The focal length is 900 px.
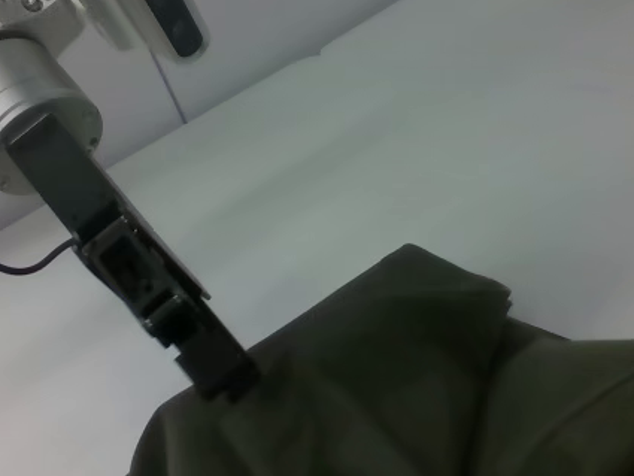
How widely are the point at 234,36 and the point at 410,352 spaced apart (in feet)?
2.127

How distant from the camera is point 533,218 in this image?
0.533 meters

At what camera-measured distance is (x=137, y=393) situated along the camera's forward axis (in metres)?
0.544

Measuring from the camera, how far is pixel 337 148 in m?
0.744

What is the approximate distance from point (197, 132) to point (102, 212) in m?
0.530

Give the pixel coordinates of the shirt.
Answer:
(491, 433)

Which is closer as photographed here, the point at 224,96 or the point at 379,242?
the point at 379,242

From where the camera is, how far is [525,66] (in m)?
0.734

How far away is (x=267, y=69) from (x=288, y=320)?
530 mm

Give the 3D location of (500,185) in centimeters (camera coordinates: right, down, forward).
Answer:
(11.8, -3.4, 58.2)

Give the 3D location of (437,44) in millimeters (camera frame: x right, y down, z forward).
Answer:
(116, -187, 866)

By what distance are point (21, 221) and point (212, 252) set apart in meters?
0.310

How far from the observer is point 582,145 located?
1.922 ft

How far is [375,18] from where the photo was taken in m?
1.023

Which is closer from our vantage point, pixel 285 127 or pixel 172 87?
pixel 285 127

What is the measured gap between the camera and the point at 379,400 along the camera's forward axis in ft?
1.296

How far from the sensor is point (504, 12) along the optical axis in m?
0.866

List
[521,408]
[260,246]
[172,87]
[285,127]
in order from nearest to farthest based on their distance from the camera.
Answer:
[521,408] → [260,246] → [285,127] → [172,87]
